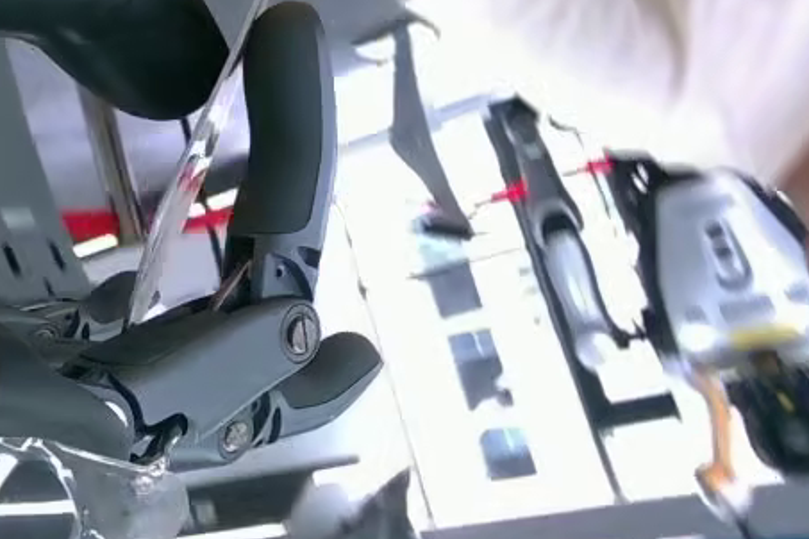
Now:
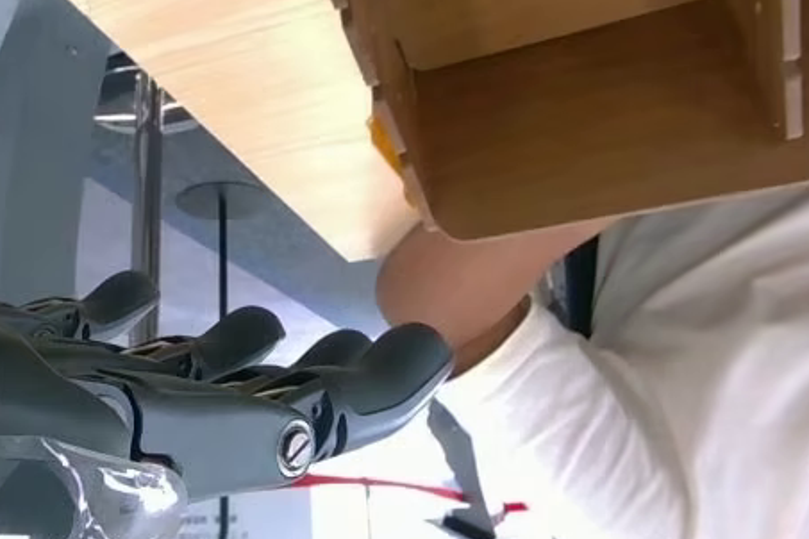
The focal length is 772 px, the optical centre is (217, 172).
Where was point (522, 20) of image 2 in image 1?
out of view
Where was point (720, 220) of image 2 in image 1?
out of view
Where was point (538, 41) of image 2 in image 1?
out of view
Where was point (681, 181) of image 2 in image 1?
out of view
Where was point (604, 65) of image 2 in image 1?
out of view
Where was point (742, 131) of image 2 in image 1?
out of view
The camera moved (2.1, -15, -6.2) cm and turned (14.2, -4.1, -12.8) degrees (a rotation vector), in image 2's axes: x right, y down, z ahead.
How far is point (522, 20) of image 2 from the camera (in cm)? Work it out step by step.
Same point in image 1: out of view, so can't triangulate
Estimated depth ≈ 24.7 cm
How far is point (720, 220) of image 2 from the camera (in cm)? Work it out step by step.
Same point in image 1: out of view, so can't triangulate
Estimated depth ≈ 72.6 cm
